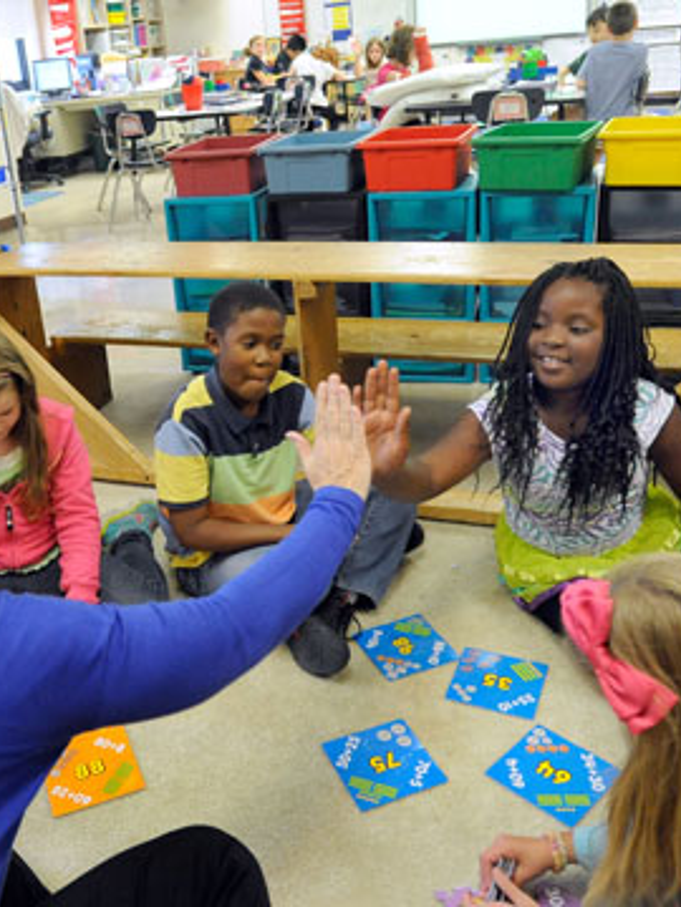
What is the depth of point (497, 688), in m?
2.146
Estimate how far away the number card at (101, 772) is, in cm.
195.6
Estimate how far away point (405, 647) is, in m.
2.305
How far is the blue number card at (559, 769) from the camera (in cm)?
187.1
